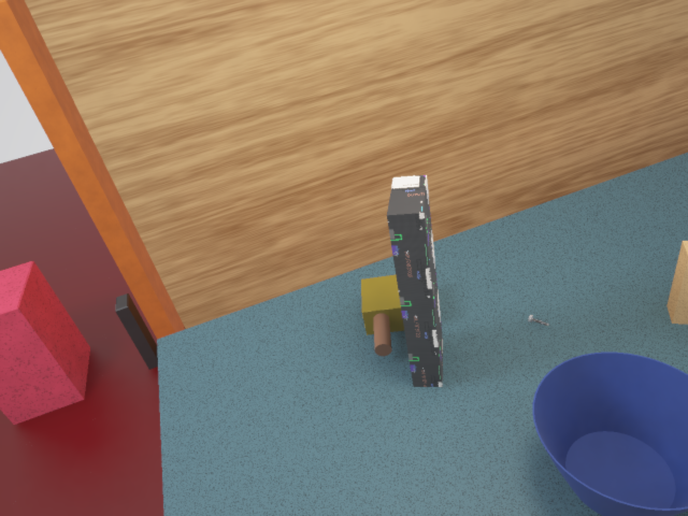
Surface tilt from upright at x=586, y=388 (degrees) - 21 degrees
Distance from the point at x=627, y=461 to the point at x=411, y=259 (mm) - 287 mm
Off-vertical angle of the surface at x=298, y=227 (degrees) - 0 degrees
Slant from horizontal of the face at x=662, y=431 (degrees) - 68 degrees
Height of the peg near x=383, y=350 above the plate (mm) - 57 mm
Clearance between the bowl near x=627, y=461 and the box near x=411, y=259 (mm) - 118 mm
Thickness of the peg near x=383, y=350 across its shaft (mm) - 21 mm
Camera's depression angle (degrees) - 35 degrees
